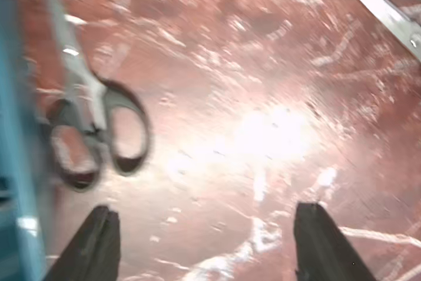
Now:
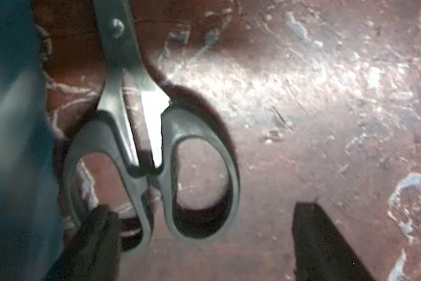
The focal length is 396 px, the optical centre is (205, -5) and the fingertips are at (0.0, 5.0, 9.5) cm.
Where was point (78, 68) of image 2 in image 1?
[51, 78]
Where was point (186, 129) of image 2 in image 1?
[116, 102]
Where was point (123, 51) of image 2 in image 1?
[78, 64]
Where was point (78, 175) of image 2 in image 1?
[55, 145]
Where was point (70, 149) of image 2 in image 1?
[53, 126]
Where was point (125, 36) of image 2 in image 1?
[78, 55]
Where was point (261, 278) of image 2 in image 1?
[177, 203]
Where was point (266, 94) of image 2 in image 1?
[157, 76]
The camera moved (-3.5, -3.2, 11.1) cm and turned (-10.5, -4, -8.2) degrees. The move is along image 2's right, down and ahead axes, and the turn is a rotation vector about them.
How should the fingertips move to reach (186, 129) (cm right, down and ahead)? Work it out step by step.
Same point in image 1: (116, 102)
Lens distortion: small
With the camera's turn undone = (116, 102) rotated by (10.5, 4, 8.2) degrees = (138, 15)
Disparity in y = 15 − 129 = -114 px
Pixels from centre = 15 − (-5) = 20 px
Depth = (focal length × move down − pixels from centre × move ahead) ÷ disparity = (396 × (-3.2) − 20 × 11.1) ÷ (-114) = (-1267.2 − 222) ÷ (-114) = -1489.2 ÷ (-114) = 13.1 cm
Right of the camera ≈ -0.6 cm
Down from the camera ≈ 4.2 cm
From the fingertips = (right, down, depth) − fingertips = (-0.6, 4.2, 13.1) − (0.0, 5.0, 9.5) = (-0.6, -0.8, 3.6) cm
Between the fingers? no
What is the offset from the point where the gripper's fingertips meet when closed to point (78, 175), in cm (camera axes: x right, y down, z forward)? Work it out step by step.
Same point in image 1: (55, 145)
Lens distortion: small
With the camera's turn undone = (55, 145) rotated by (10.5, 4, 8.2) degrees = (78, 45)
Disparity in y = 45 − 175 = -130 px
Pixels from centre = 45 − (-5) = 50 px
Depth = (focal length × move down − pixels from centre × move ahead) ÷ disparity = (396 × (-3.2) − 50 × 11.1) ÷ (-130) = (-1267.2 − 555) ÷ (-130) = -1822.2 ÷ (-130) = 14.0 cm
Right of the camera ≈ -4.5 cm
Down from the camera ≈ 6.0 cm
From the fingertips = (right, down, depth) − fingertips = (-4.5, 6.0, 14.0) − (0.0, 5.0, 9.5) = (-4.5, 1.0, 4.5) cm
Between the fingers? no
